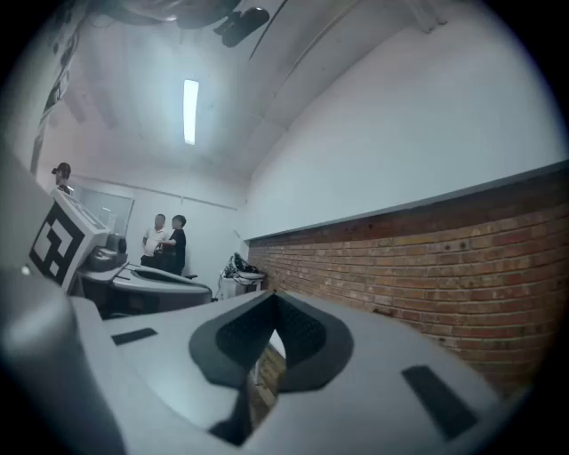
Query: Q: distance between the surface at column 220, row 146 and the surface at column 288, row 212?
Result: roughly 2.10m
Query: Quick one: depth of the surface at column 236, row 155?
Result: 2.60m from the camera.
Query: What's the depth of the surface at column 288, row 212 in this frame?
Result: About 1.46m.
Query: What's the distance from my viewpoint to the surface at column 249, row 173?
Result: Roughly 3.21m from the viewpoint.
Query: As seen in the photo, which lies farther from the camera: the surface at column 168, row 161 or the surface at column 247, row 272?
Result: The more distant is the surface at column 168, row 161.
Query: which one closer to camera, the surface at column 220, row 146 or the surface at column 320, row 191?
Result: The surface at column 320, row 191 is the nearer one.
